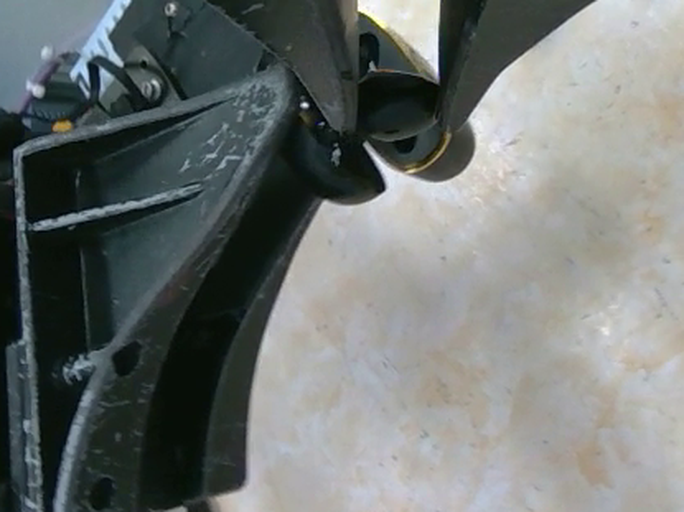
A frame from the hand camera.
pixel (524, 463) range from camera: 34.5 cm
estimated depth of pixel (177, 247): 18.4 cm
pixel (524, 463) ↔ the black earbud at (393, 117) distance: 24.9 cm
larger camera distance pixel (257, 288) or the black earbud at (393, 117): pixel (257, 288)
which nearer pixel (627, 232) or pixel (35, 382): pixel (35, 382)
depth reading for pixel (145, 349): 18.4 cm
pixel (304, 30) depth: 9.3 cm
